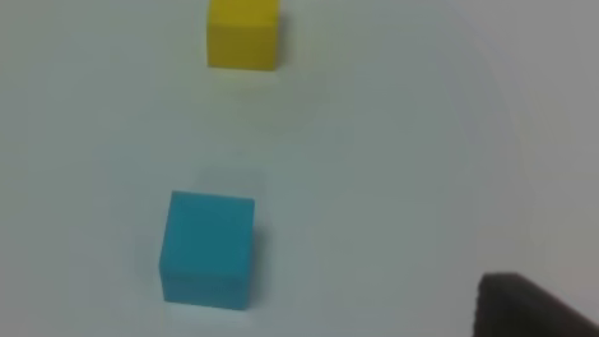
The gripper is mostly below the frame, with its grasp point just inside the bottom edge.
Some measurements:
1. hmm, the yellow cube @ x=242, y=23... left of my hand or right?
right
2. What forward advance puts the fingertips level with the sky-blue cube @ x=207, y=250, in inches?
about 7.7 inches
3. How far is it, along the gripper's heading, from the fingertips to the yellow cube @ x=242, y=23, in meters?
about 0.320 meters
